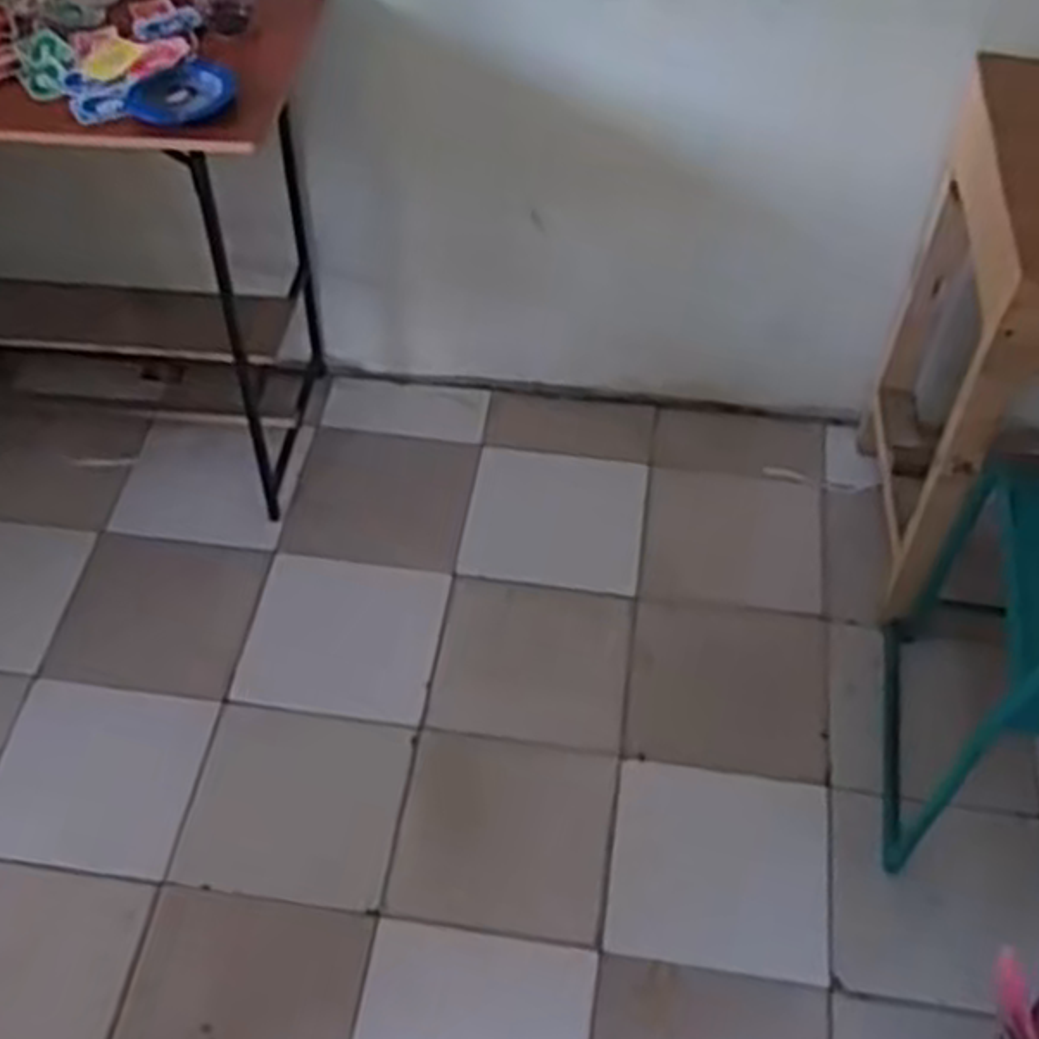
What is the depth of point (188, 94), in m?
1.50
